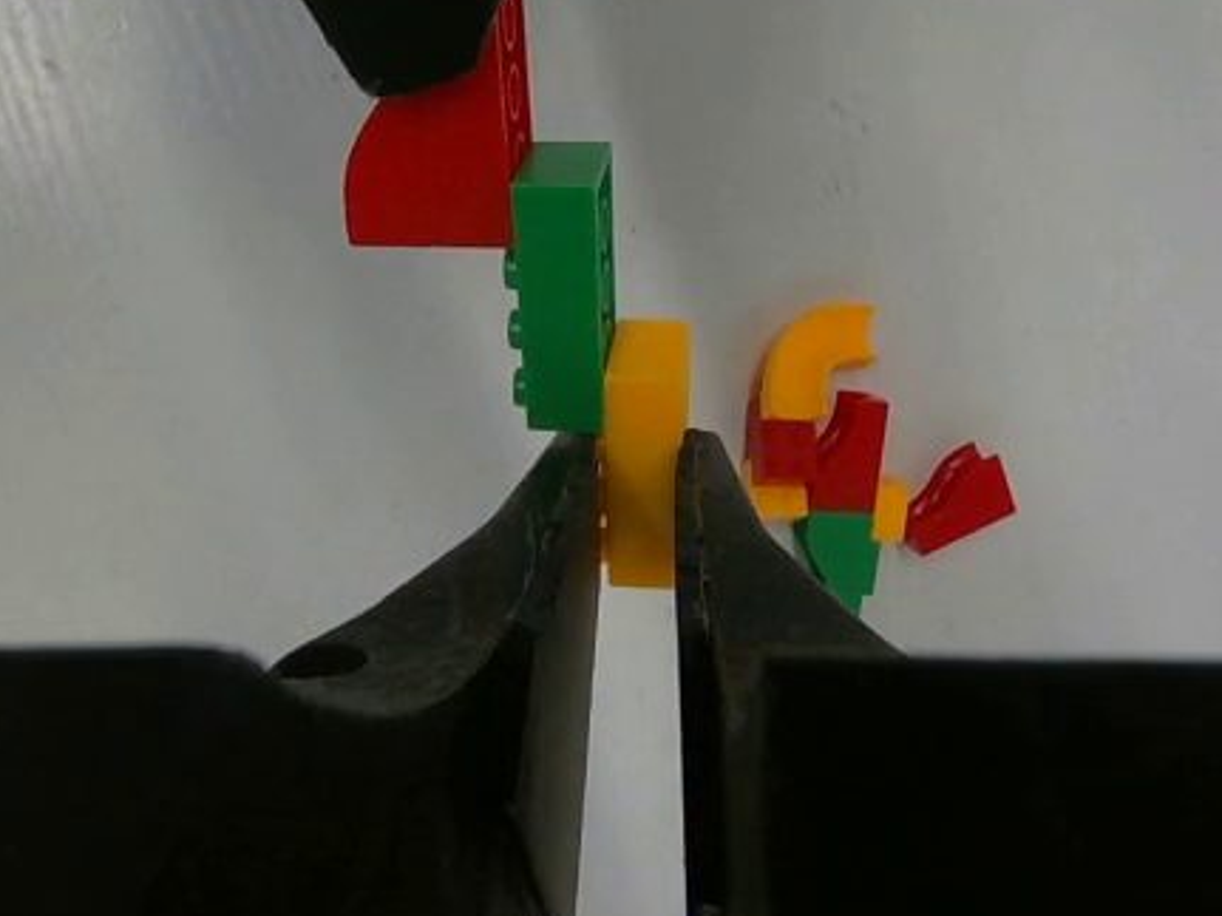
What's the grasp width for the green lego at (559,265)? No need to be exact. Don't use digits.
=> Twelve millimetres
What would a ruler say the green lego at (559,265) is, lengthwise? No need to be exact. Don't use digits.
=> Thirty-four millimetres
What's the depth of the green lego at (559,265) in this frame? No need to be exact. Don't use digits.
=> One hundred twenty-six millimetres
